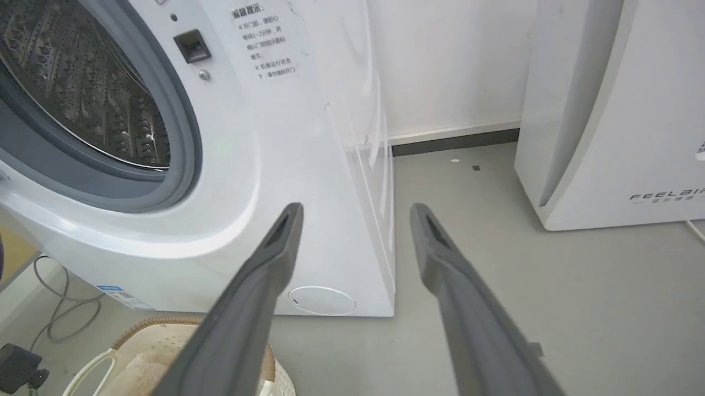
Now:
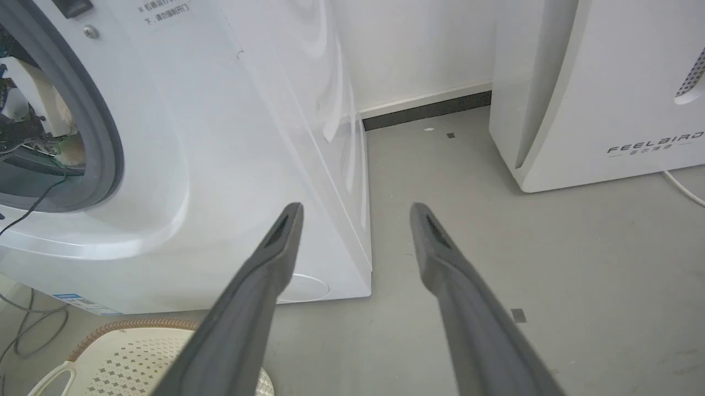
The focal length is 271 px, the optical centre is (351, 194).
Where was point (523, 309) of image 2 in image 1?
[541, 343]
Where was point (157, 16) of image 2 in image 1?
[269, 74]
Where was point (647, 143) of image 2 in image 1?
[669, 193]
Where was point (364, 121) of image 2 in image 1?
[394, 147]
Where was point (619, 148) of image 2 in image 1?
[641, 196]
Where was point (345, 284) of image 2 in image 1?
[371, 302]
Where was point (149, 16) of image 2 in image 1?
[262, 73]
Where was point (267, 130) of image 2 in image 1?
[334, 163]
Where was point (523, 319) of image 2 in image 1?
[541, 353]
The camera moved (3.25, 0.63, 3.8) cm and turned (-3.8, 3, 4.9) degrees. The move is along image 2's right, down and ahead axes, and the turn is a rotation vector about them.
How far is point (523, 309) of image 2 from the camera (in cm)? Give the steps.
Match in image 1: (541, 343)
Lens distortion: small
Without the rotation = (541, 343) rotated by (3.8, -3, -4.9) degrees = (526, 301)
Parallax in y = 301 − 309 = -8 px, too small to triangulate
Estimated depth ≈ 40.2 cm
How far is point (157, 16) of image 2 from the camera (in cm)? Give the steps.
Match in image 1: (269, 74)
Lens distortion: small
Without the rotation = (269, 74) rotated by (3.8, -3, -4.9) degrees = (239, 58)
Parallax in x = 239 − 157 = 82 px
Pixels from centre = 239 − 351 = -112 px
Depth = (focal length × move right − pixels from centre × move ahead) / parallax = (271 × 3.25 − (-112) × 3.8) / 82 = (880.75 − (-425.6)) / 82 = 1306.35 / 82 = 15.9 cm
